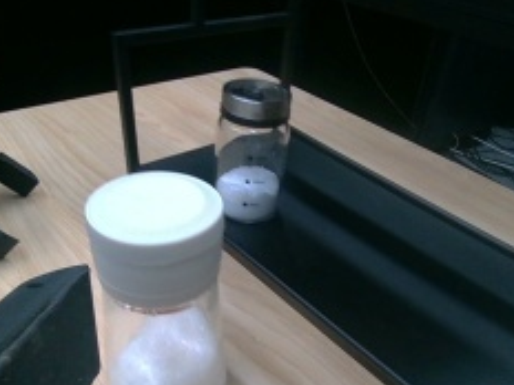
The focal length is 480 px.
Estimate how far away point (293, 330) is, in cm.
31.5
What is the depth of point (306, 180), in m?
0.448
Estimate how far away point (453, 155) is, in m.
2.199
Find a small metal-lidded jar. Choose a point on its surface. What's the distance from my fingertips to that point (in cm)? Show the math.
Where the fingertips would meet: pixel (298, 287), depth: about 11.2 cm
Small metal-lidded jar: pixel (251, 151), depth: about 34.6 cm
Forward = object depth - fingertip depth = 34.6 - 11.2 = 23.4 cm
Right of the fingertips: about -1.5 cm
Down from the fingertips: about -8.1 cm
Total distance = sqrt(forward^2 + right^2 + down^2) = sqrt(23.4^2 + (-1.5)^2 + (-8.1)^2) = 24.8 cm
